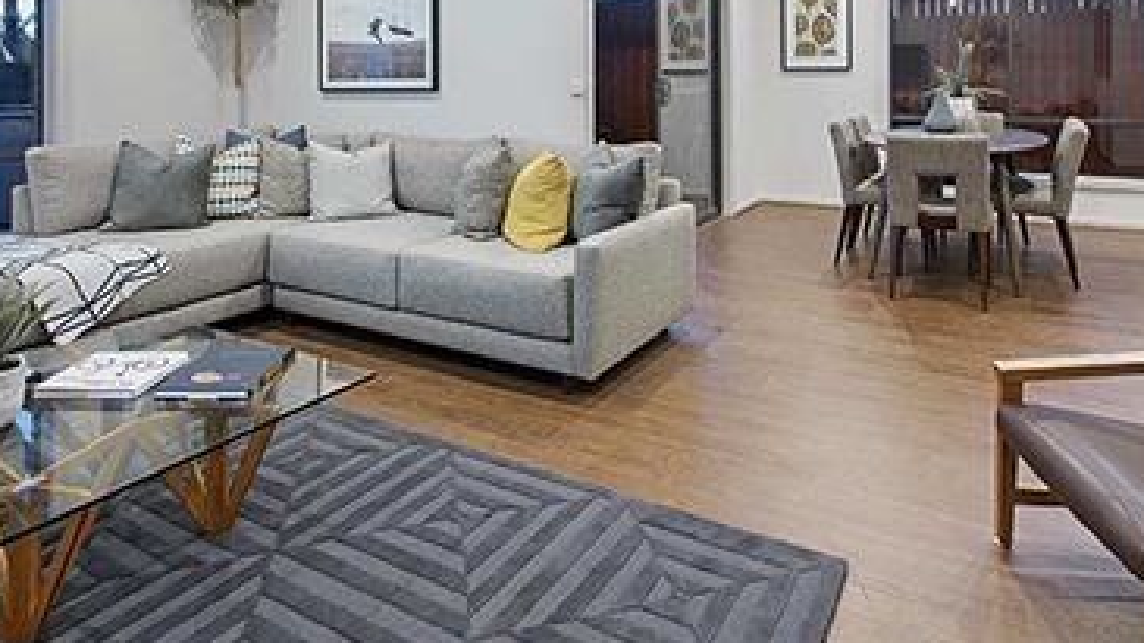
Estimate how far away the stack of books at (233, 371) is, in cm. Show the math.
Edges: (152, 396), (295, 351)
Physical size ≈ 40.0 cm
Size in the image = √((295 − 152)² + (396 − 351)²) = 150 px
Focal length ≈ 840 px
Distance = focal length × physical size / size in the image = 840 × 40.0 / 150 = 224.0 cm
